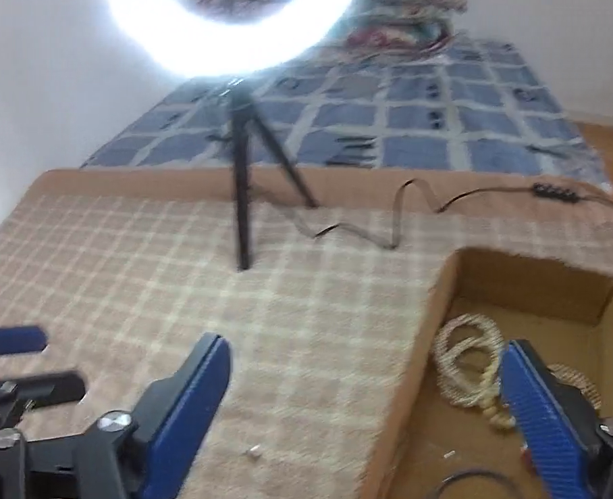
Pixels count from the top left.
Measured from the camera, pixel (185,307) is 42.4 centimetres away.
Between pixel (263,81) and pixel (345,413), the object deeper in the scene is pixel (263,81).
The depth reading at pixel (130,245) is 51.2 centimetres.
